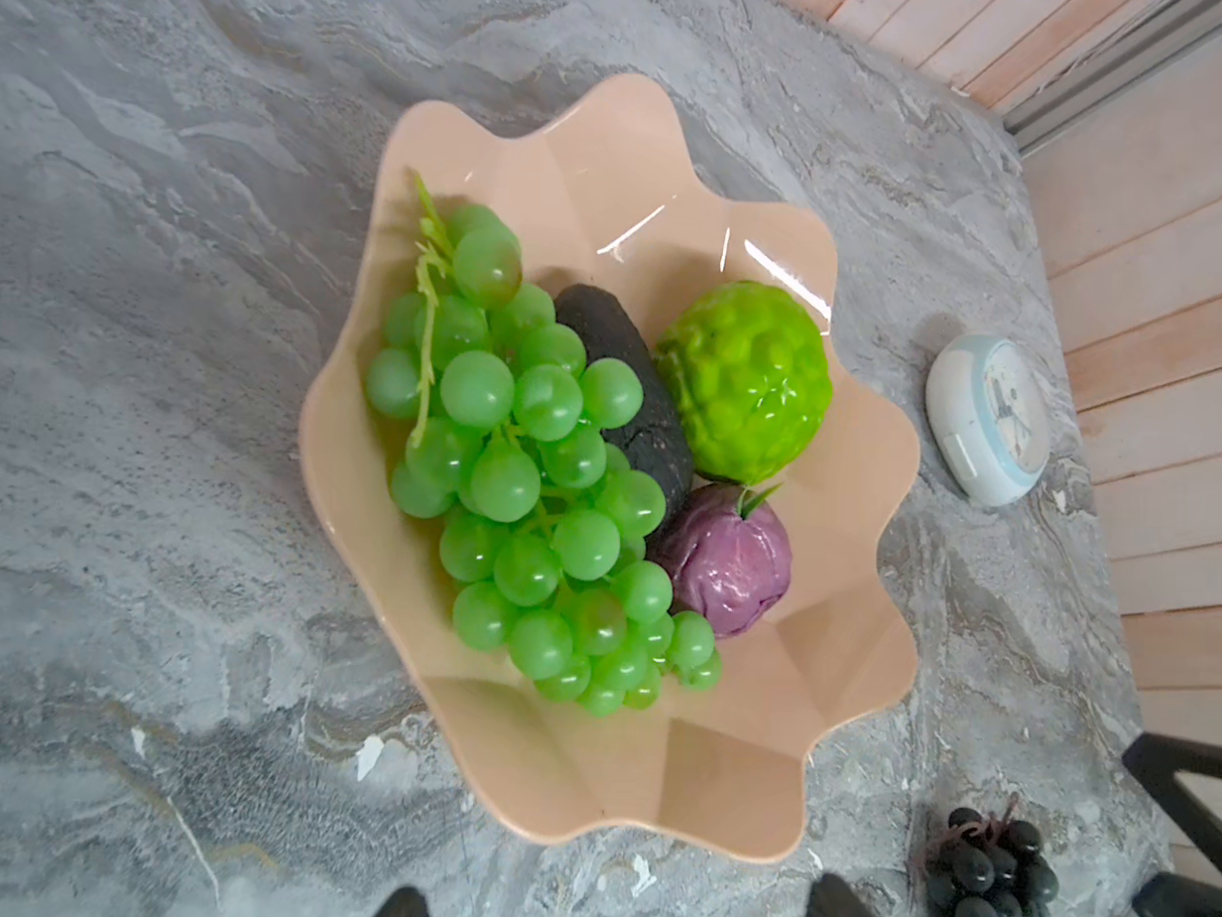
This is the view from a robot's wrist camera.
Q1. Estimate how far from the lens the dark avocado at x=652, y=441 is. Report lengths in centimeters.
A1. 21.4 cm

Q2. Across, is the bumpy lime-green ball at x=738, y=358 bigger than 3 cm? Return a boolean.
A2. true

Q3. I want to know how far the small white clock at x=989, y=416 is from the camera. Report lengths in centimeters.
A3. 40.5 cm

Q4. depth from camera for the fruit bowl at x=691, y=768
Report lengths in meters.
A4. 0.230 m

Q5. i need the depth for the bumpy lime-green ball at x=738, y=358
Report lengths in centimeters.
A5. 22.2 cm

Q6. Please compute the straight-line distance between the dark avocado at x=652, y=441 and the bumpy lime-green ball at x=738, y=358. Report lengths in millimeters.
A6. 40 mm

